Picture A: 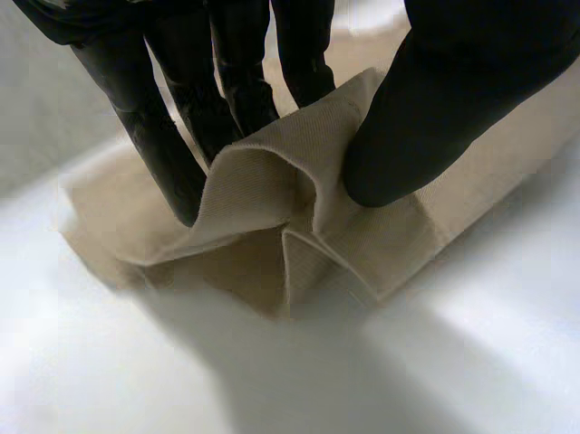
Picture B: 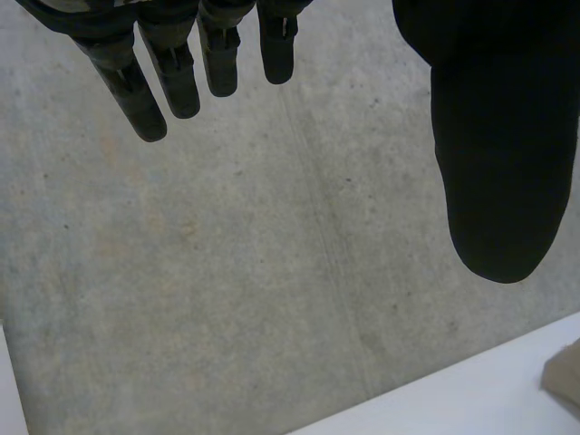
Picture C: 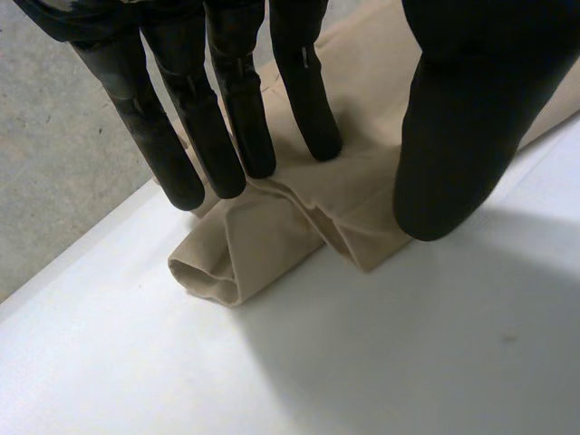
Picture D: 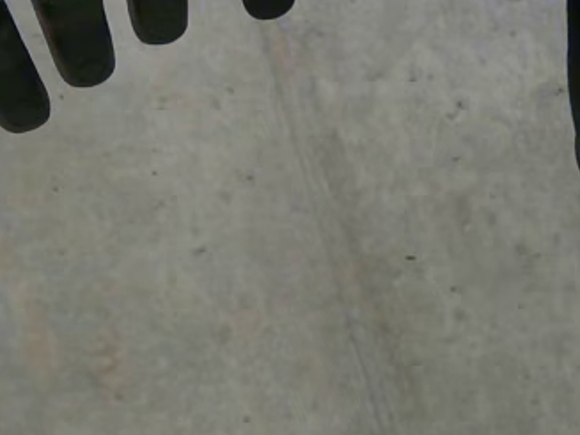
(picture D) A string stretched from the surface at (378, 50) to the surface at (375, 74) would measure 0.028 m.
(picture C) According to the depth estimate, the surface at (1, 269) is 0.517 m from the camera.
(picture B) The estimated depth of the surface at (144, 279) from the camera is 0.622 m.
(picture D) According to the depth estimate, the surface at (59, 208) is 0.671 m from the camera.
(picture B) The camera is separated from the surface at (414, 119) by 0.762 m.
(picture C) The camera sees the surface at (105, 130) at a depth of 0.530 m.
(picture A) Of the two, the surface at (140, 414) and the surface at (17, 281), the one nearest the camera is the surface at (140, 414).
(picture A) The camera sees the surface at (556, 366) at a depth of 0.285 m.
